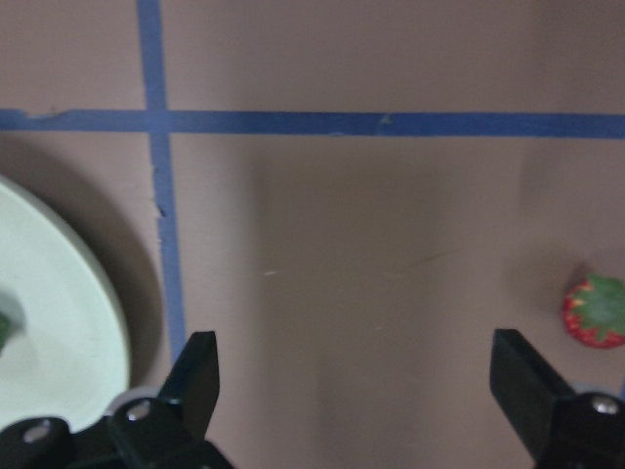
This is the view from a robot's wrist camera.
Is the plate located at x=65, y=354 inside 20 cm of the manipulator's finger tips? Reply YES or NO.
YES
move needed by the fingertips to reach the strawberry located at x=593, y=307, gripper frame
[centimetres] No need to be exact.
right 10 cm / up 0 cm / forward 4 cm
